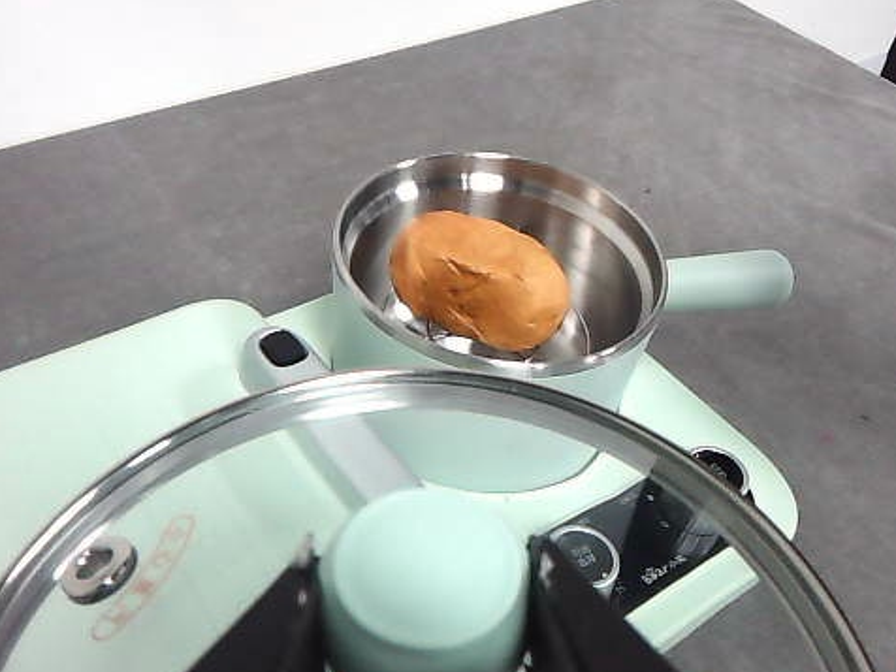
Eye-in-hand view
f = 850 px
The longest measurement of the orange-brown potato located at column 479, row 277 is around 9.0 centimetres.
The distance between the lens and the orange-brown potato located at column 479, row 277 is 39.4 centimetres.
